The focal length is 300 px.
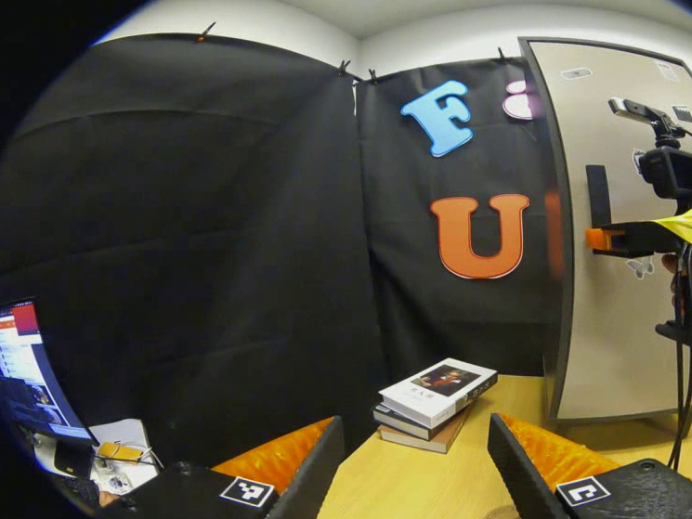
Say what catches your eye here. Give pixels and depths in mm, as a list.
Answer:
- cabinet (631,325): 273 mm
- round wooden table (407,511): 308 mm

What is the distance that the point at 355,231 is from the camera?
969mm

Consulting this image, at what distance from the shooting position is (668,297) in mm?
235

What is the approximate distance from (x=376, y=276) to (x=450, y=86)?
0.841 meters

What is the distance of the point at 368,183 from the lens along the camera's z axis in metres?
1.015

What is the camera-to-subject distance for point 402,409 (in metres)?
0.521

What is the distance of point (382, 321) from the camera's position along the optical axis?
1.022 metres

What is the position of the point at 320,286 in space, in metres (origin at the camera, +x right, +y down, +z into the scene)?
(-0.077, 0.090, 0.895)

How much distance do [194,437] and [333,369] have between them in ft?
1.711

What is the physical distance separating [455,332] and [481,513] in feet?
2.170

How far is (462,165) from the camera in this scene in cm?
86.0

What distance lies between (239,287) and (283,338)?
21.0 centimetres

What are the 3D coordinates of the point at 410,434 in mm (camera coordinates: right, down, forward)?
(110, 404, 496)

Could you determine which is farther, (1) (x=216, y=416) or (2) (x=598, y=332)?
(1) (x=216, y=416)

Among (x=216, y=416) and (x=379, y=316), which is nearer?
(x=216, y=416)

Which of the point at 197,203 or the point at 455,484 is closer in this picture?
the point at 455,484

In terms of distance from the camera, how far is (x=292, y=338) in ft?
2.741

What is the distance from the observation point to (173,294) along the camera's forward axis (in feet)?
2.179
